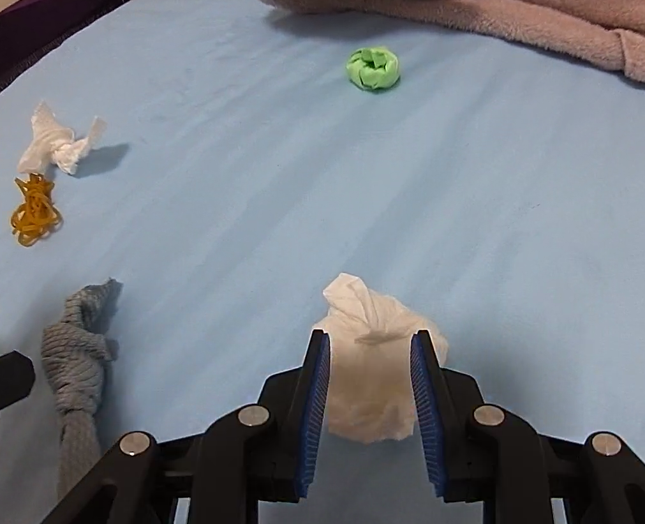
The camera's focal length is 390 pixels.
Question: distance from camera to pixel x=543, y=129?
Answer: Approx. 0.234 m.

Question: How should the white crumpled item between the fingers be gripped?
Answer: Gently, with a light squeeze

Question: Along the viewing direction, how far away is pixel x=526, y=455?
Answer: Approx. 0.063 m.

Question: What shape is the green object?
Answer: Roughly round, like a crumpled ball

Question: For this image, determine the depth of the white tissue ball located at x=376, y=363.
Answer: Approx. 0.140 m.

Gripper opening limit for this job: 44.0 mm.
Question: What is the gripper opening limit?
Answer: 44.0 mm

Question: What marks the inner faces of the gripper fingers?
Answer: The blue inner faces have fine ridges.

